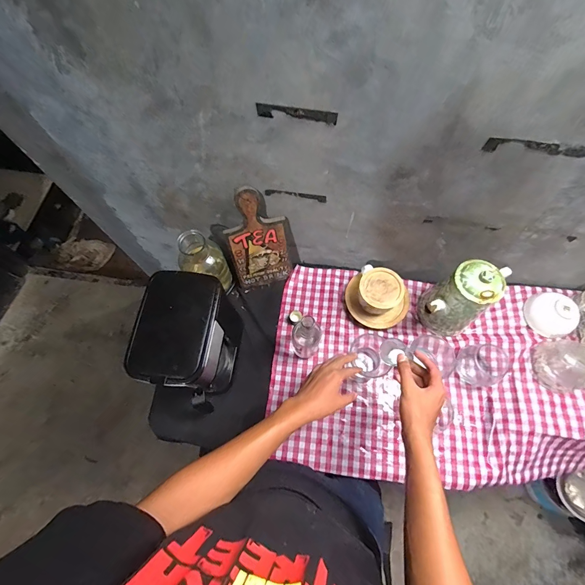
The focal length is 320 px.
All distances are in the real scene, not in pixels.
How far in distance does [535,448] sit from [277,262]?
2.332 ft

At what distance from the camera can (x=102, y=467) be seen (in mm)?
1375

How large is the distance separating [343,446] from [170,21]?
0.79m

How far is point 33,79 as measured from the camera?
0.50m

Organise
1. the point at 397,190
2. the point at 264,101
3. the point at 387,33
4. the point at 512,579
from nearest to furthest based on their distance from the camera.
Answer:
the point at 387,33, the point at 264,101, the point at 397,190, the point at 512,579

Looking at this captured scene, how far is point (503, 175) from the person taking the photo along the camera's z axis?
52.0 cm

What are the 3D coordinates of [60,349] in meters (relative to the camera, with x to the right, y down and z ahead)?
(-1.140, 0.278, 1.552)

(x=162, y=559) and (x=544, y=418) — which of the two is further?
(x=544, y=418)

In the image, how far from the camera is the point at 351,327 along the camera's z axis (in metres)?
0.79

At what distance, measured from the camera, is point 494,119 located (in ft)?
1.43

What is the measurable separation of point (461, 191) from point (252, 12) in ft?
1.40

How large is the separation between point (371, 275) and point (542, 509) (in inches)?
51.66

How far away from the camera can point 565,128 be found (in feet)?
1.43

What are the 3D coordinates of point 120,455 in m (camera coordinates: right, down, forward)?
(-0.762, 0.723, 1.402)

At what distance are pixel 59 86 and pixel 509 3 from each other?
24.54 inches

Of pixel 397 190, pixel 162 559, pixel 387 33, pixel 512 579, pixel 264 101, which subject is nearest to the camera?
pixel 162 559

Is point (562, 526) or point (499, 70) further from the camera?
point (562, 526)

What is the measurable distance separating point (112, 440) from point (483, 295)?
157.7 cm

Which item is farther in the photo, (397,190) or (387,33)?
(397,190)

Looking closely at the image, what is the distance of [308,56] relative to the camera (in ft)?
1.31

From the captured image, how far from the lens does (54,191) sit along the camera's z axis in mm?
2114

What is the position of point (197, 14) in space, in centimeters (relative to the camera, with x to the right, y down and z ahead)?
(-11.4, -33.4, 37.9)

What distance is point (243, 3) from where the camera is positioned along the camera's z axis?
14.20 inches
